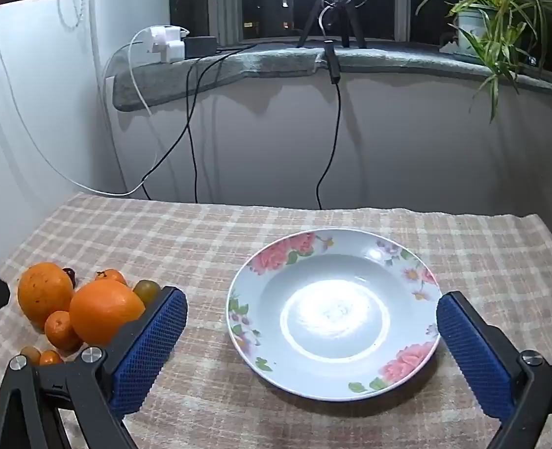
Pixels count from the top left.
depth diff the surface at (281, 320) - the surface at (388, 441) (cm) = 9.8
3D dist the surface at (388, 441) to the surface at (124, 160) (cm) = 69.7
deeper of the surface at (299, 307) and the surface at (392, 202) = surface at (392, 202)
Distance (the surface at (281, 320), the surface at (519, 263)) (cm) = 28.2
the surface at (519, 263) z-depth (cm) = 26.8
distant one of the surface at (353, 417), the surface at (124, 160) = surface at (124, 160)
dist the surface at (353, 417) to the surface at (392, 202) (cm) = 43.6
